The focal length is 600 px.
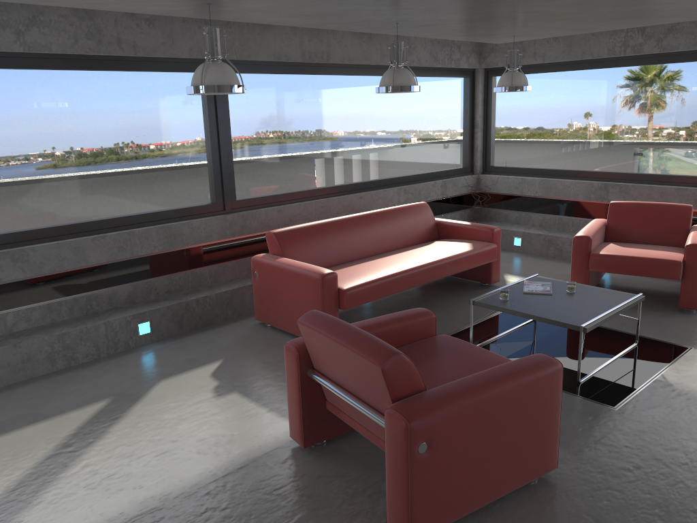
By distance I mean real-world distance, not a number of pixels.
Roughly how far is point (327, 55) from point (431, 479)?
511cm

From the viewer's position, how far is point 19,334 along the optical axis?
4820 mm

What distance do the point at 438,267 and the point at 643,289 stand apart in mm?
2363

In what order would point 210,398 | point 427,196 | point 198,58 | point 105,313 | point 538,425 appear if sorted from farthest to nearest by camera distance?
point 427,196, point 198,58, point 105,313, point 210,398, point 538,425

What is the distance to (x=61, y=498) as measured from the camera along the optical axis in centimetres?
320

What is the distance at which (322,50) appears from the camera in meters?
6.56

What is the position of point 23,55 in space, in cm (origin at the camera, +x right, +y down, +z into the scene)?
(-252, -159, 467)

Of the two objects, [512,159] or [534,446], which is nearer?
[534,446]

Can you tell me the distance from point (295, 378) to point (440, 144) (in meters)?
5.71

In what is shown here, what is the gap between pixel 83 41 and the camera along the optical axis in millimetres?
4885

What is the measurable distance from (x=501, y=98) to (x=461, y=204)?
1596mm

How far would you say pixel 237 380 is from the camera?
14.9 ft

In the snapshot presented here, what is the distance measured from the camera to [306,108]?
6.72 m

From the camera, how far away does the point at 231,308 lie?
589 centimetres

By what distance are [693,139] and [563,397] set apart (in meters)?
4.37

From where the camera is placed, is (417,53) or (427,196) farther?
(427,196)

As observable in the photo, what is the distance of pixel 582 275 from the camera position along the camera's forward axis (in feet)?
19.9

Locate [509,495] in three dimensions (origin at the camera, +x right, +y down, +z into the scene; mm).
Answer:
(826, 1199, 3097)

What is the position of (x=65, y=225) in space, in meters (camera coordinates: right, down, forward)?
(-2.39, -0.31, 5.10)

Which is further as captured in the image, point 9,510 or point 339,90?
point 339,90

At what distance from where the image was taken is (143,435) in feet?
12.5

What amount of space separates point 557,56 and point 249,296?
496cm

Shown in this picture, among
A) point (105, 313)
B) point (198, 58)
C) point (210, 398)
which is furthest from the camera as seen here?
point (198, 58)
